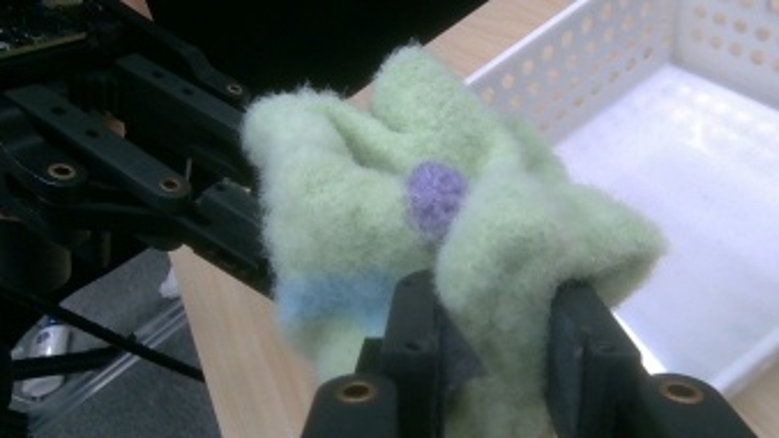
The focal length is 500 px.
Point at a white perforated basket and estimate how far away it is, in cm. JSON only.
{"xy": [736, 114], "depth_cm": 30.8}
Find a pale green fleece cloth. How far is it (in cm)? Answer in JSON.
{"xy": [542, 233], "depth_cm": 8.3}
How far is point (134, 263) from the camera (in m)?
1.61
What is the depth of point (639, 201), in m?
0.30
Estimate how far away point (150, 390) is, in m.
1.28
